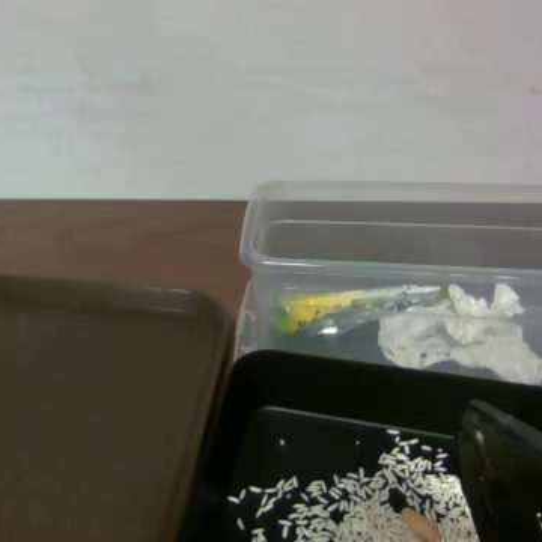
find the forward offset of the brown tray at (80, 363) from the fingertips along the tool axis

Around 22.9 centimetres

Lateral offset, tool tip to the brown tray at (80, 363)?

9.4 centimetres to the left

